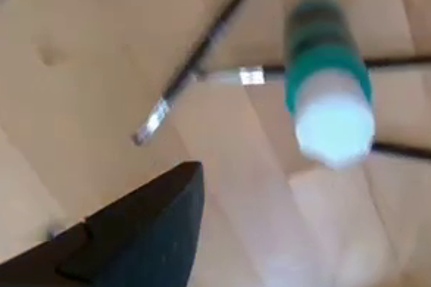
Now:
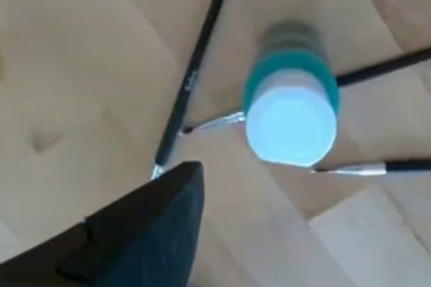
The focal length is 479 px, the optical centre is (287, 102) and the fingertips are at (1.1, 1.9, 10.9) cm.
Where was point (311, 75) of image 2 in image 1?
[356, 82]
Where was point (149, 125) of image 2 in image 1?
[164, 63]
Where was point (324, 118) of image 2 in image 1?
[364, 126]
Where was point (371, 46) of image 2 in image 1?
[388, 38]
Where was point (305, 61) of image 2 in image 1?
[349, 61]
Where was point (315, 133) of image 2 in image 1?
[353, 136]
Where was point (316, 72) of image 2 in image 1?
[359, 77]
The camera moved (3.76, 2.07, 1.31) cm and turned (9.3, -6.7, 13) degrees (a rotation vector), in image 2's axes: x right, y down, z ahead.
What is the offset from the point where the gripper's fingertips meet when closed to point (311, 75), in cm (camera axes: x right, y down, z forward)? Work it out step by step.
In image 1: (356, 82)
Lens distortion: small
With the camera's turn undone = (356, 82) rotated by (-9.3, 6.7, -13) degrees = (417, 138)
Parallax in x = 417 - 311 = 106 px
Pixels from centre = 417 - 287 = 130 px
Depth = (focal length * move right - pixels from centre * move ahead) / parallax = (479 * 3.76 - 130 * 1.31) / 106 = (1801.04 - 170.3) / 106 = 1630.74 / 106 = 15.4 cm
Right of the camera = (x - centre x) * depth / focal length = (311 - 287) * 15.4 / 479 = 0.8 cm
Down from the camera = (y - centre y) * depth / focal length = (75 - 102) * 15.4 / 479 = -0.9 cm
From the fingertips = (right, down, depth) - fingertips = (0.8, -0.9, 15.4) - (1.1, 1.9, 10.9) = (-0.3, -2.8, 4.5) cm
Between the fingers? no
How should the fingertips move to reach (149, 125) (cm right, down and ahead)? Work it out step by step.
In image 1: (164, 63)
Lens distortion: small
With the camera's turn undone = (164, 63) rotated by (-9.3, 6.7, -13) degrees = (225, 162)
Parallax in x = 225 - 149 = 76 px
Pixels from centre = 225 - 287 = -62 px
Depth = (focal length * move right - pixels from centre * move ahead) / parallax = (479 * 3.76 - (-62) * 1.31) / 76 = (1801.04 - (-81.22)) / 76 = 1882.26 / 76 = 24.8 cm
Right of the camera = (x - centre x) * depth / focal length = (149 - 287) * 24.8 / 479 = -7.1 cm
Down from the camera = (y - centre y) * depth / focal length = (125 - 102) * 24.8 / 479 = 1.2 cm
From the fingertips = (right, down, depth) - fingertips = (-7.1, 1.2, 24.8) - (1.1, 1.9, 10.9) = (-8.2, -0.7, 13.9) cm
Between the fingers? no
